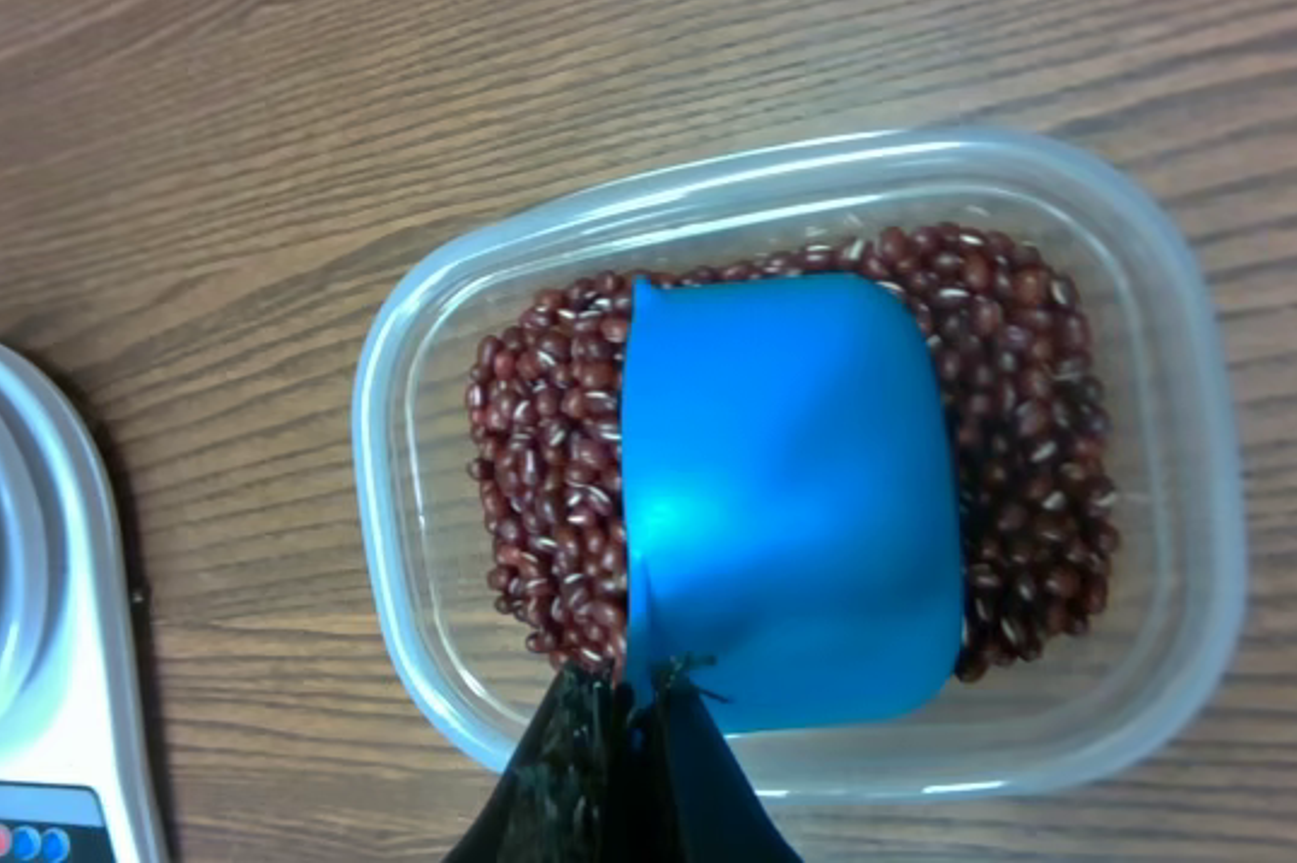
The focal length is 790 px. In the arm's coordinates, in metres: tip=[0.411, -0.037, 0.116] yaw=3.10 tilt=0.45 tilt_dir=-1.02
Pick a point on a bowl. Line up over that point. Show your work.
Bowl: pixel (1028, 731)
Where the gripper would land: (762, 526)
Offset right in the picture ≈ 0.055 m
Offset up in the picture ≈ -0.022 m
Picture right, in the arm's axes = (cos(yaw), sin(yaw)) = (cos(3.10), sin(3.10)) = (-0.999, 0.042)
Picture up, in the arm's axes = (-sin(yaw), cos(yaw)) = (-0.042, -0.999)
Move = offset right × picture right + offset up × picture up = 0.055 × (-0.999, 0.042) + (-0.022) × (-0.042, -0.999) = (-0.054, 0.024) m
Goal = tip + move = (0.411, -0.037) + (-0.054, 0.024) = (0.357, -0.013) m
Distance to move = √((-0.054)² + 0.024²) = 0.059 m
Lined up already (within 0.02 m)? 0.059 ≥ 0.02, so no
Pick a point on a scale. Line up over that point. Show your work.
Scale: pixel (20, 787)
Where the gripper would land: (762, 526)
Offset right in the picture ≈ -0.257 m
Offset up in the picture ≈ -0.106 m
Picture right, in the arm's axes = (cos(yaw), sin(yaw)) = (cos(3.10), sin(3.10)) = (-0.999, 0.042)
Picture up, in the arm's axes = (-sin(yaw), cos(yaw)) = (-0.042, -0.999)
Move = offset right × picture right + offset up × picture up = -0.257 × (-0.999, 0.042) + (-0.106) × (-0.042, -0.999) = (0.261, 0.095) m
Goal = tip + move = (0.411, -0.037) + (0.261, 0.095) = (0.672, 0.058) m
Distance to move = √(0.261² + 0.095²) = 0.278 m
Lined up already (within 0.02 m)? 0.278 ≥ 0.02, so no
